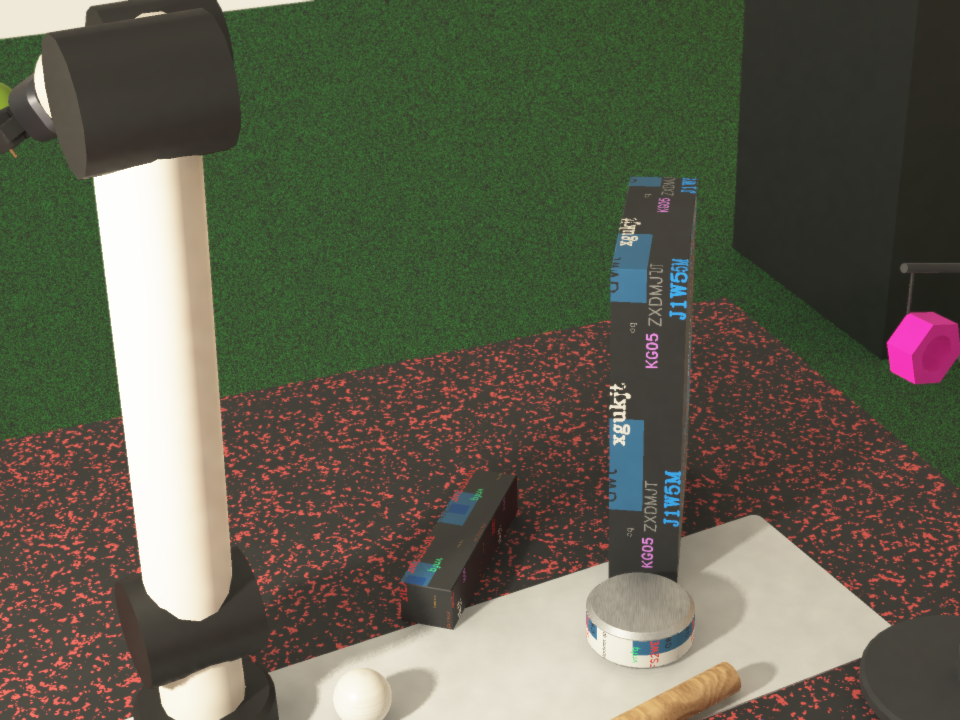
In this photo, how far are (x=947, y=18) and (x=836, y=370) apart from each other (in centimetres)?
67.1

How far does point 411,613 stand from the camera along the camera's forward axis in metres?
1.201

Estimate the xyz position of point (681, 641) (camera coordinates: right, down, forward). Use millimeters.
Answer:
(155, 216, 1142)

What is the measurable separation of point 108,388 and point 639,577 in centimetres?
185.8

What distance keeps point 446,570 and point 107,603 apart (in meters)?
0.290

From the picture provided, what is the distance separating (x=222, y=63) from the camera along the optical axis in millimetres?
788

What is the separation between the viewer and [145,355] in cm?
87.7

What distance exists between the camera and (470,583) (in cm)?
122.6

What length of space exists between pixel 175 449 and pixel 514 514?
0.475 metres

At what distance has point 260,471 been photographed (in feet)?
4.663

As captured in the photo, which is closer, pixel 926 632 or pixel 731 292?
pixel 926 632

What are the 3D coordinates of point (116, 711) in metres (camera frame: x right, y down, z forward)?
(-0.275, 0.266, 1.125)

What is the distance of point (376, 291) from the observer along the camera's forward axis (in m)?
3.189

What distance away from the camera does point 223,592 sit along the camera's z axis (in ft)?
3.334

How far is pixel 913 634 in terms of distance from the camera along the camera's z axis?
1.149 meters

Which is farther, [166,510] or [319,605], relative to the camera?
[319,605]

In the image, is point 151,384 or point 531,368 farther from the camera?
point 531,368
